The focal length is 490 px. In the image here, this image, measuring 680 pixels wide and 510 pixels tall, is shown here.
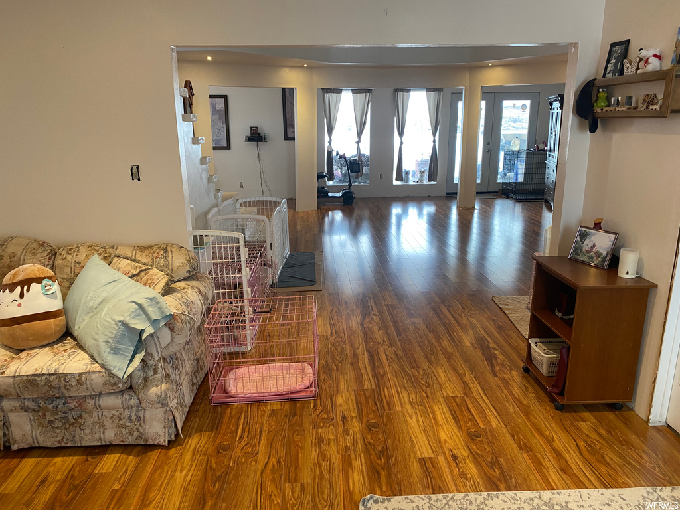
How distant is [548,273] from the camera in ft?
9.68

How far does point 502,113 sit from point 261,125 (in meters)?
4.65

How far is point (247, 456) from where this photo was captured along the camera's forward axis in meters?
2.34

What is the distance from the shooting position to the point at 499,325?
3.78 metres

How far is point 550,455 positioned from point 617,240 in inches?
49.2

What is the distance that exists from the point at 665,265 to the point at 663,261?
0.03 meters

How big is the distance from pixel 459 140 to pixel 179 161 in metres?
7.64

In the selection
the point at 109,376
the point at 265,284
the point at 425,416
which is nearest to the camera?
the point at 109,376

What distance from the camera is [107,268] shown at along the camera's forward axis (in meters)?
2.64

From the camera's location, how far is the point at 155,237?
3.14m

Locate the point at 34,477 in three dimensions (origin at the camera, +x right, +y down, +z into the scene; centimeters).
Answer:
(-138, 100, 222)

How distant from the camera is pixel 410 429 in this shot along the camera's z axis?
100 inches

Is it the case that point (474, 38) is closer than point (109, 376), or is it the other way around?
point (109, 376)

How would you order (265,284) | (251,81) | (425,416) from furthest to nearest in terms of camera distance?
(251,81) → (265,284) → (425,416)

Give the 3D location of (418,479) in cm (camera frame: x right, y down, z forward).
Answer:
(35, 100, 218)

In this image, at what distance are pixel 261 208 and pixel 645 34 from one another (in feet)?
13.3

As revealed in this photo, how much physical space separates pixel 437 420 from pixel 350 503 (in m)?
0.75

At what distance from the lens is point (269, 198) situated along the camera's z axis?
5246mm

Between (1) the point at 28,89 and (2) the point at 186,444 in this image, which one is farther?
(1) the point at 28,89

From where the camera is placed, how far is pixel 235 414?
2.68 meters

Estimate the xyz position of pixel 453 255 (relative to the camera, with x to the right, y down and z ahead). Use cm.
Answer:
(133, 0, 577)

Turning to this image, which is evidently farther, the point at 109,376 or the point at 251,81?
the point at 251,81

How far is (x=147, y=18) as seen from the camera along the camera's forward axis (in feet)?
9.19
